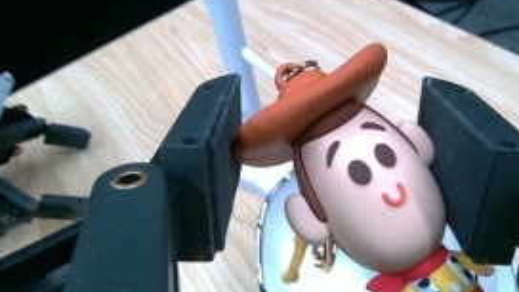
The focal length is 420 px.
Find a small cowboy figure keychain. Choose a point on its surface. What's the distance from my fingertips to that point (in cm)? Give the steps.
Where the fingertips would meet: at (329, 119), depth: about 11.2 cm
Small cowboy figure keychain: at (367, 203), depth: about 8.5 cm
Forward = object depth - fingertip depth = 8.5 - 11.2 = -2.7 cm
Right of the fingertips: about 0.6 cm
Down from the fingertips: about 1.6 cm
Distance = sqrt(forward^2 + right^2 + down^2) = sqrt((-2.7)^2 + 0.6^2 + 1.6^2) = 3.2 cm
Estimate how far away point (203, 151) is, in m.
0.07
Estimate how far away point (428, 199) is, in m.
0.09
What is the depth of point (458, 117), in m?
0.09
